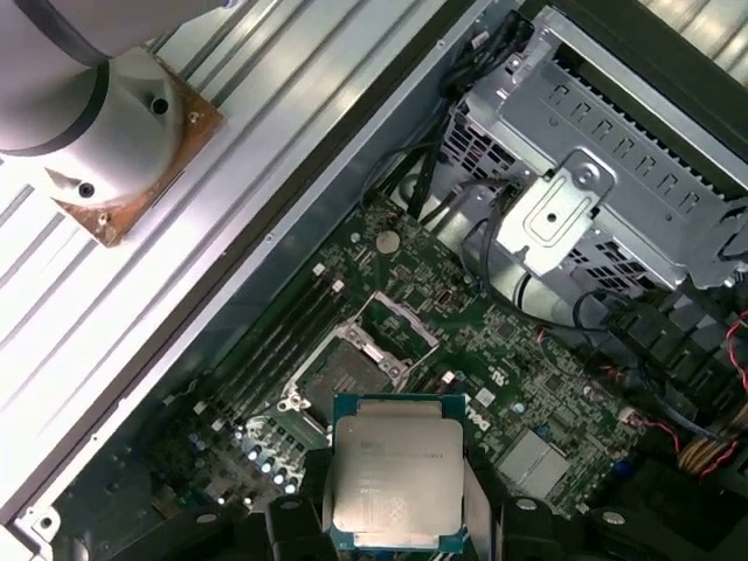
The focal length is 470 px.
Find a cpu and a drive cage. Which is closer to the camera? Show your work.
Cpu: at (395, 472), depth ≈ 15.2 cm
Drive cage: at (584, 221), depth ≈ 30.9 cm
Depths: 15.2 < 30.9
Answer: cpu
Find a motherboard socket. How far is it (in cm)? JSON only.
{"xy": [350, 372], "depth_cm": 38.4}
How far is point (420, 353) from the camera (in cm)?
38.6
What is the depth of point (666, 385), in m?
0.36
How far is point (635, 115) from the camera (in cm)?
30.9
